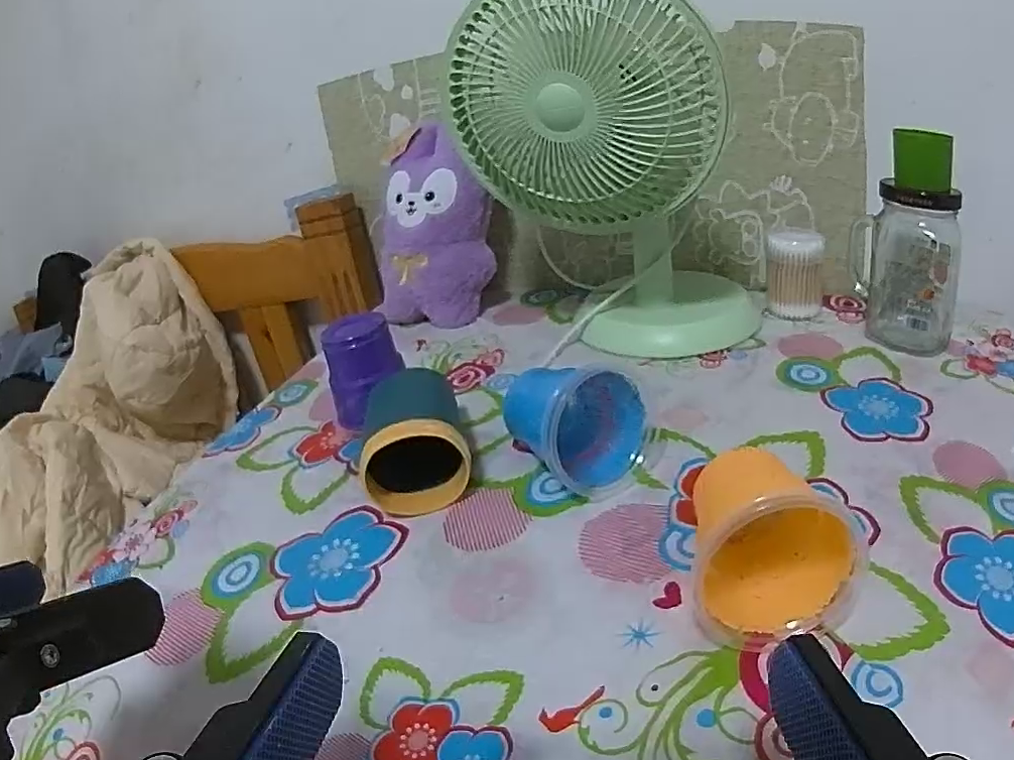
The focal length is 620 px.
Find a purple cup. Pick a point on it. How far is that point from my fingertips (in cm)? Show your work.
Where the fingertips would meet: at (560, 645), depth: about 12.9 cm
Purple cup: at (359, 368), depth: about 43.1 cm
Ahead = object depth - fingertip depth = 43.1 - 12.9 = 30.2 cm
Right of the fingertips: about -14.3 cm
Down from the fingertips: about -11.3 cm
Total distance = sqrt(ahead^2 + right^2 + down^2) = sqrt(30.2^2 + (-14.3)^2 + (-11.3)^2) = 35.3 cm
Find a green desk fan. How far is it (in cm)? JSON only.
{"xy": [594, 138], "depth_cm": 37.2}
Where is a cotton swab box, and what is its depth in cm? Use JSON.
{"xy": [792, 272], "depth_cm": 50.9}
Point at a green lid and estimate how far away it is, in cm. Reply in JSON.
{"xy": [923, 160], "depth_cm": 36.9}
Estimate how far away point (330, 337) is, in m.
0.431
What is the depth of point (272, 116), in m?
0.620
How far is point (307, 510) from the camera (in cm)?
38.9
